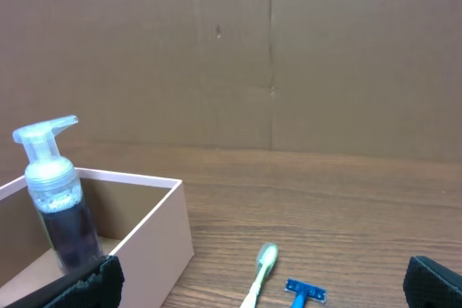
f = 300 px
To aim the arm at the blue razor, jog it 0.045 metres to the right and 0.167 metres down.
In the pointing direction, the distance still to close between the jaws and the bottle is 0.187 metres.
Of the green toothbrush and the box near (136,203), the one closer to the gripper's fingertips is the green toothbrush.
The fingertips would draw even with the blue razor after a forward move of 0.146 metres.
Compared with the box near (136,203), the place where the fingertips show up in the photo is lower.
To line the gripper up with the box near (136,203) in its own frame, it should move 0.145 metres to the left and 0.115 metres down.
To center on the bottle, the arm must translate left.
